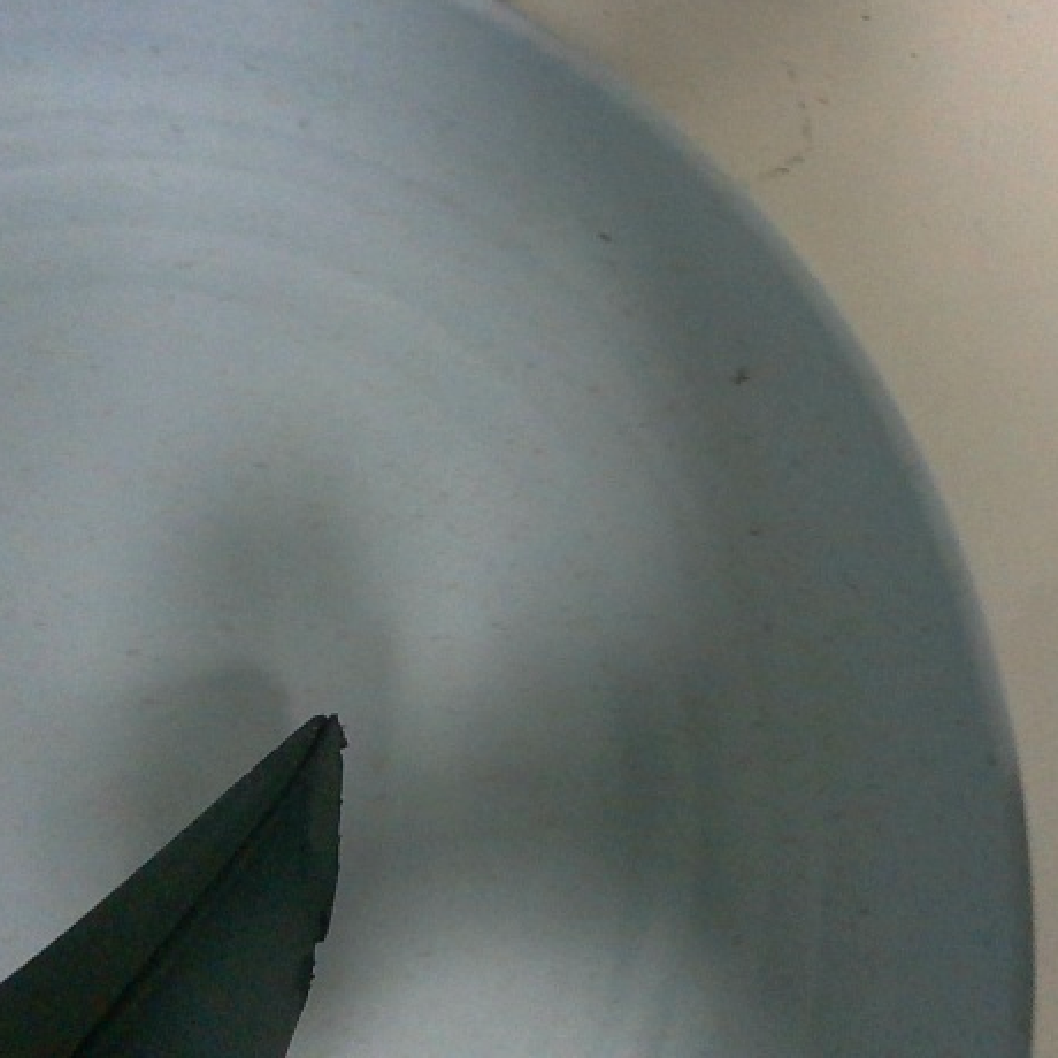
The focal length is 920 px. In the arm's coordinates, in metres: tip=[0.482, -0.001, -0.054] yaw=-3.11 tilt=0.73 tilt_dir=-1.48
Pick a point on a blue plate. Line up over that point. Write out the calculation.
Blue plate: pixel (445, 532)
Going straight down, the gripper lands at: (676, 722)
Offset right in the picture: about -0.027 m
Offset up in the picture: about 0.022 m
Picture right, in the arm's axes = (cos(yaw), sin(yaw)) = (cos(-3.11), sin(-3.11)) = (-1.000, -0.032)
Picture up, in the arm's axes = (-sin(yaw), cos(yaw)) = (0.032, -1.000)
Move = offset right * picture right + offset up * picture up = -0.027 * (-1.000, -0.032) + 0.022 * (0.032, -1.000) = (0.028, -0.021) m
Target = tip + move = (0.482, -0.001) + (0.028, -0.021) = (0.510, -0.022) m
Distance to move = sqrt(0.028^2 + (-0.021)^2) = 0.035 m
Lined up already (within 0.02 m)? 0.035 >= 0.02, so no
